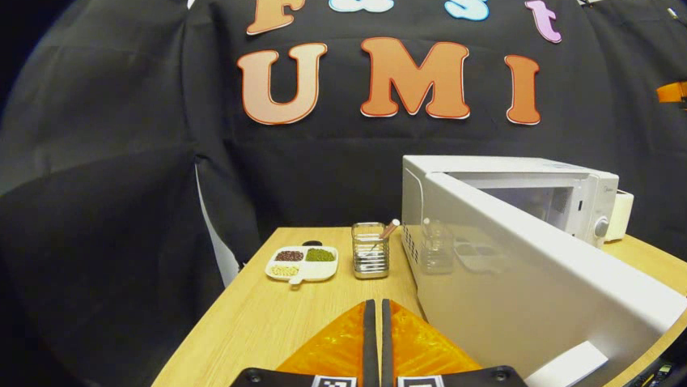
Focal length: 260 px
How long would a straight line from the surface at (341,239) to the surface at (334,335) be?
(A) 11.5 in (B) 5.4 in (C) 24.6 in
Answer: C
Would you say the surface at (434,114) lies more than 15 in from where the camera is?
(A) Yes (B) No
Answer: A
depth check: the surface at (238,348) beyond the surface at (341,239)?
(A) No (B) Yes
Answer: A
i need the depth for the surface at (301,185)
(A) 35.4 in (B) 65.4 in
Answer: A
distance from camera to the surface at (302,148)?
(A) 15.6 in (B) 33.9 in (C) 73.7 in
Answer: B
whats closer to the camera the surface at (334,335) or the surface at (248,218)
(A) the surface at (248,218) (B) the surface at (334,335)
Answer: B
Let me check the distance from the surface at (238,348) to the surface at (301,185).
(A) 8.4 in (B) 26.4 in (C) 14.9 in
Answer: B
